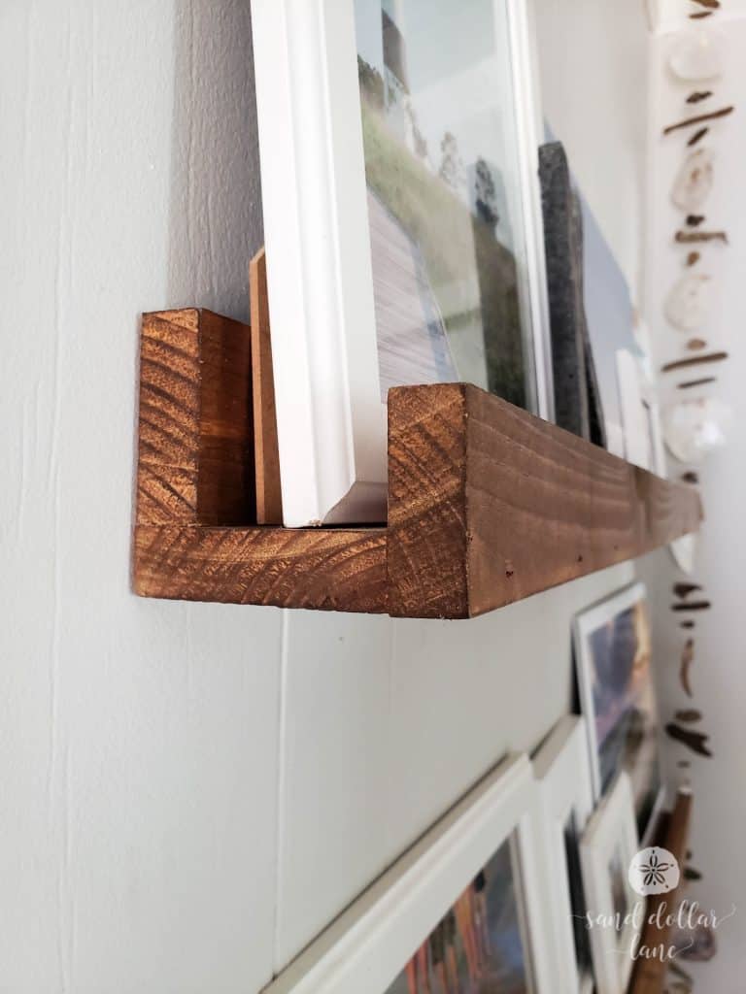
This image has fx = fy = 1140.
**Question:** What does the driftwood piece on garland at (x=699, y=119) measure lengthwise? Report lengths in m.
**Answer:** 0.09

**Question:** Of the white shell on string at (x=695, y=427) and the white picture frame at (x=589, y=693), which one is farther from the camera?
**Answer:** white shell on string

**Question:** How much is the width of the white shell on string at (x=695, y=427)? Report lengths in m.
**Answer:** 0.07

**Question:** how far away is the stained wood shelf at (x=440, y=500) from the white shell on string at (x=695, y=427)
Report lengths in m.
**Answer:** 0.95

